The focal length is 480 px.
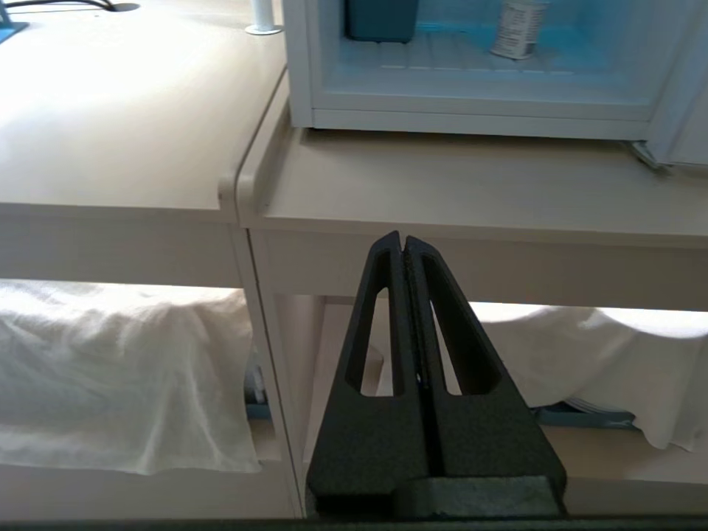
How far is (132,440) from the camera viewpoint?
0.77 metres

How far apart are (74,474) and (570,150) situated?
87.8 centimetres

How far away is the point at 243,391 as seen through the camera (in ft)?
2.53

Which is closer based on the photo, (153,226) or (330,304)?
(153,226)

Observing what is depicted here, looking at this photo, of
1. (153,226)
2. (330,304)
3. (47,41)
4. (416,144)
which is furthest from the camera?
(330,304)

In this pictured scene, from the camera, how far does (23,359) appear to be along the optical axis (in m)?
0.76

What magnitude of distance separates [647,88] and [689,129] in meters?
0.07

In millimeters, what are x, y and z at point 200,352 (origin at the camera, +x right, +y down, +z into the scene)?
(-225, 129, 714)

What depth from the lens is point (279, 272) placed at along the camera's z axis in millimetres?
467

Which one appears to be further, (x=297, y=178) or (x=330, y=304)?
(x=330, y=304)

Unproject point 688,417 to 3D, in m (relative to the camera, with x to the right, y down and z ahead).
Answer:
(0.525, 0.239, 0.743)

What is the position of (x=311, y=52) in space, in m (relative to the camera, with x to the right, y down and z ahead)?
(-0.039, -0.195, 0.447)

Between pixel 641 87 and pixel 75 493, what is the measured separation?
1043 mm

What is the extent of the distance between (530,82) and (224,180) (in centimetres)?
32.1

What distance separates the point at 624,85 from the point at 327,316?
25.88 inches

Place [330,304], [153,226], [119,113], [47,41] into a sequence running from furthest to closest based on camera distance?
1. [330,304]
2. [47,41]
3. [119,113]
4. [153,226]

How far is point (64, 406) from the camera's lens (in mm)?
777

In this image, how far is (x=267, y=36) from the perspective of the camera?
0.75m

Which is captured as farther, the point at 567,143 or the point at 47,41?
the point at 47,41

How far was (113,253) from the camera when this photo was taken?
455 millimetres

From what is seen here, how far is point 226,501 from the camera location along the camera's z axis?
0.85 meters

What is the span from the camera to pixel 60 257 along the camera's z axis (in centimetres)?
46.1

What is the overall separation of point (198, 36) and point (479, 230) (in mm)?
585
